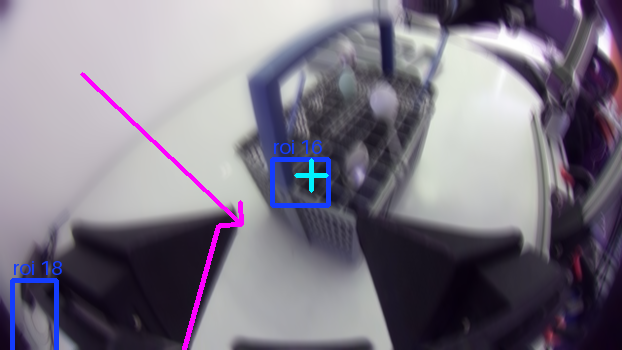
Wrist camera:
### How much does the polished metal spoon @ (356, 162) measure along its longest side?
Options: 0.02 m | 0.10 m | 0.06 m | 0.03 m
0.03 m

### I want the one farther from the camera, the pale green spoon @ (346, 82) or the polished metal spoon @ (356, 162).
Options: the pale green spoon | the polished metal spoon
the pale green spoon

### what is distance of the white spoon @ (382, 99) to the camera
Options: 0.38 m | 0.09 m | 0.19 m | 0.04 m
0.19 m

